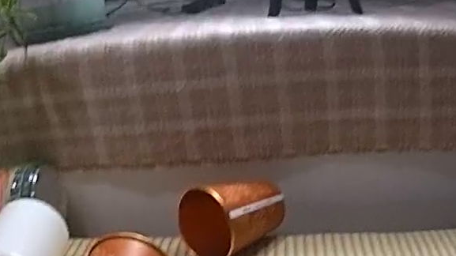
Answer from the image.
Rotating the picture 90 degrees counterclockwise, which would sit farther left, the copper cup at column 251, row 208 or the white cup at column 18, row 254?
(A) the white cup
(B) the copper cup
(B)
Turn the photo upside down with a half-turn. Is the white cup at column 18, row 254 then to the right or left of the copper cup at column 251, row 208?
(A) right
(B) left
(A)
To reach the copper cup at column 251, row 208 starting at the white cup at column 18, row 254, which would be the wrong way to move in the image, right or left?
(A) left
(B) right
(A)
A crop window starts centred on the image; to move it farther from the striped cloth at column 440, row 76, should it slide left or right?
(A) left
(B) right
(A)
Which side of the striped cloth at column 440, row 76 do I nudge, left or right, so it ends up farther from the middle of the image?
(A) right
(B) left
(B)
